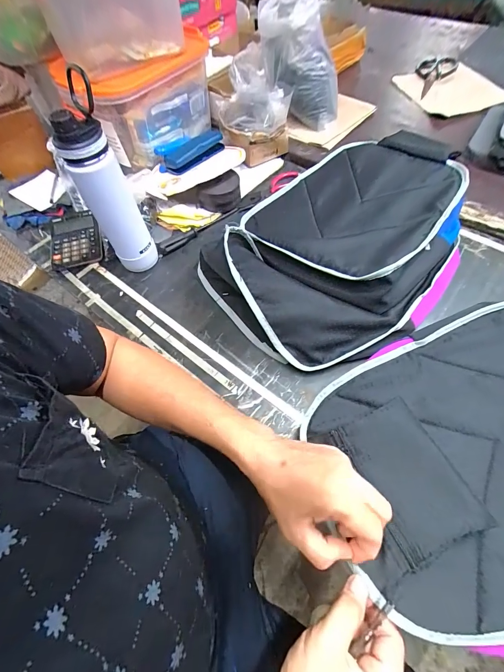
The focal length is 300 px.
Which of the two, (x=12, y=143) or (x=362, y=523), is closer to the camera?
(x=362, y=523)

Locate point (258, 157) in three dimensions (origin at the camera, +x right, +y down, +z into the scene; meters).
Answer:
(0.015, -0.434, 0.740)

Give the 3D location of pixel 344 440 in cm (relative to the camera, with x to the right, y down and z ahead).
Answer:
(11.0, 12.4, 36.1)

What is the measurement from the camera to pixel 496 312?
0.448 meters

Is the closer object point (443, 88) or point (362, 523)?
point (362, 523)

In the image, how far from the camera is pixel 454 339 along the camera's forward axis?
1.449ft

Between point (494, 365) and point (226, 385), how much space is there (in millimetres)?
382

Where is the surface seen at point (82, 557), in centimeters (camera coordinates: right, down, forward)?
(-12.7, 16.6, 22.7)

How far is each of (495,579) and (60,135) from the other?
0.712 meters

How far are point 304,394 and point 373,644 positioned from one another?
0.271m

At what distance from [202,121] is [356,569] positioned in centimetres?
101.0

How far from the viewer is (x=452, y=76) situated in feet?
2.765

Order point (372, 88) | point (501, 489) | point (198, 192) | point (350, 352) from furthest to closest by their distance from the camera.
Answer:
point (372, 88) → point (198, 192) → point (350, 352) → point (501, 489)

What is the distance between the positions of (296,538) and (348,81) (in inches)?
45.79

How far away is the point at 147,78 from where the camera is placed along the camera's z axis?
2.127 ft

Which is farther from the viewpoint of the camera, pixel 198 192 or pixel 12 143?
pixel 12 143

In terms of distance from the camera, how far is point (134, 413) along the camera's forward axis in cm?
38.8

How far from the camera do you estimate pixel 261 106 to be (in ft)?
2.492

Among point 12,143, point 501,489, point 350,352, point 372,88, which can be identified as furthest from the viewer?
point 372,88

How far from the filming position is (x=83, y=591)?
8.60 inches

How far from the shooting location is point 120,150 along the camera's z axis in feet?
2.374

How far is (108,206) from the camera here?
1.626ft

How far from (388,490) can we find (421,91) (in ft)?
3.404
